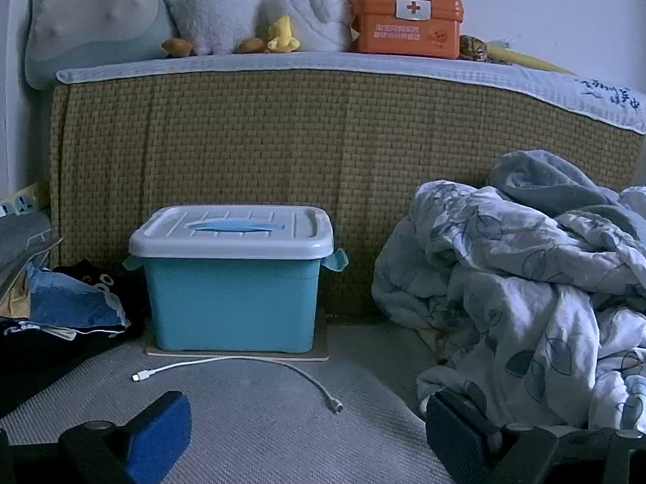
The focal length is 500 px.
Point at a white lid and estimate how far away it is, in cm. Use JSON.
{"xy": [177, 231], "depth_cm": 64.6}
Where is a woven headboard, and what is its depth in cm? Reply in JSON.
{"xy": [345, 143], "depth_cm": 81.1}
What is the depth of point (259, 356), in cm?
67.1
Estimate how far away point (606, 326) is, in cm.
42.3
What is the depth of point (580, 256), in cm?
45.2
